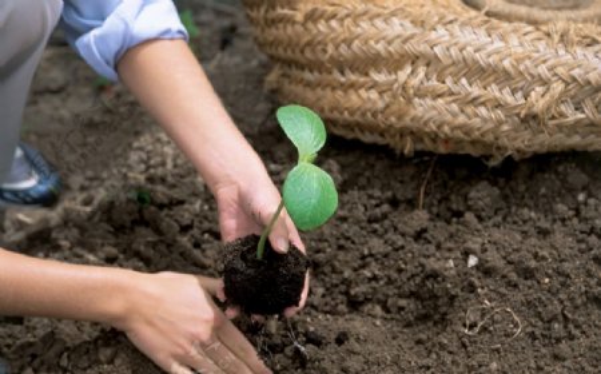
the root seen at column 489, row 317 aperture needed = 0.2 feet
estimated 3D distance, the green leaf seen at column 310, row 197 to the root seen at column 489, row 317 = 1.3 feet
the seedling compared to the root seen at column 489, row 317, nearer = the seedling
